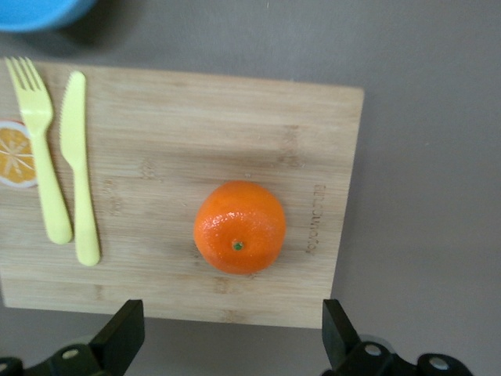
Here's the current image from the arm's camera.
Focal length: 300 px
**If the orange near [239, 231] tows the yellow knife near [73, 145] behind it, which way is the pair heading in the image, left or right?**
Right

**In the camera image, which way does the gripper travel when it goes straight from the orange near [239, 231] over to the yellow knife near [73, 145]: left or right?**
Left

